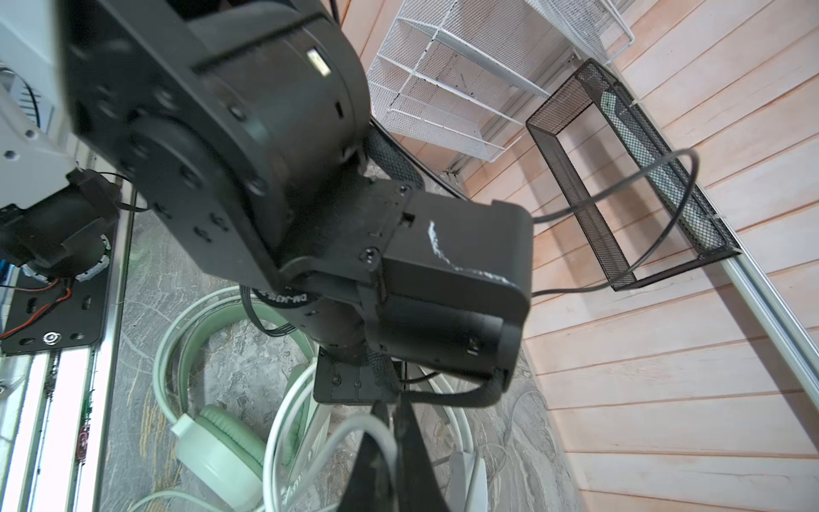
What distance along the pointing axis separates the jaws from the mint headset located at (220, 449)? Approx. 94 mm
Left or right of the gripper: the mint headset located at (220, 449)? Left
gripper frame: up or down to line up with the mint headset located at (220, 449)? Down
